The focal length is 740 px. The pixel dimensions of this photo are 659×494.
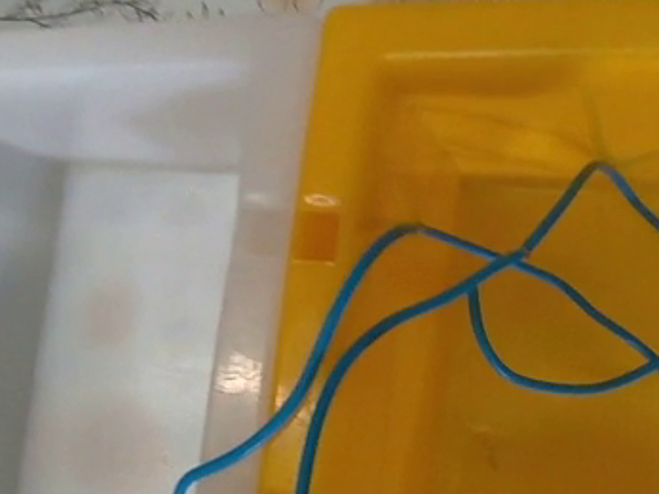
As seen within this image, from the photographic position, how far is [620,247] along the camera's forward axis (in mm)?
165

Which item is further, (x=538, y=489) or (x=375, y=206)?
(x=538, y=489)

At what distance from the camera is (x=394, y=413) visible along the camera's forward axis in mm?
146

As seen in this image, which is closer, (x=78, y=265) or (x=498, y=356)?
(x=498, y=356)

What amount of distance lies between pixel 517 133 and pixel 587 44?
0.115ft

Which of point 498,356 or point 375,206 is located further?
point 498,356

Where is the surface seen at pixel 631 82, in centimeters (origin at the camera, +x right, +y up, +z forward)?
(4.0, 2.2, 10.5)

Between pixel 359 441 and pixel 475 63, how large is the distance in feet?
0.209

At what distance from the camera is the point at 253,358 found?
10.9cm

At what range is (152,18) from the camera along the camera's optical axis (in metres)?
0.220

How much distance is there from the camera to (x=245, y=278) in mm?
111

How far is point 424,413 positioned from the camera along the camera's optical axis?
16.8 cm

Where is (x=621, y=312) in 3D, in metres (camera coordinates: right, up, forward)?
(0.061, -0.014, 0.164)

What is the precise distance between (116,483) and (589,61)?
0.538ft

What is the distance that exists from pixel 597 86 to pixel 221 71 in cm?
5.6

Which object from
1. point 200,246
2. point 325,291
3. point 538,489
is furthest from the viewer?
point 200,246

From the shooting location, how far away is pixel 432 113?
125 mm

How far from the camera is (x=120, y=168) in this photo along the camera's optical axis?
0.212m

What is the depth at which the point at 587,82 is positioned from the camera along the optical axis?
10.6cm

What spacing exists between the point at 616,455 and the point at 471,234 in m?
0.055

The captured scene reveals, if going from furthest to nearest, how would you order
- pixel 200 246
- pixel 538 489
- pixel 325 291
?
1. pixel 200 246
2. pixel 538 489
3. pixel 325 291

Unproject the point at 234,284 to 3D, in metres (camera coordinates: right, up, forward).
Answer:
(-0.014, -0.006, 0.111)

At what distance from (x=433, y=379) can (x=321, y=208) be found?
0.251 ft
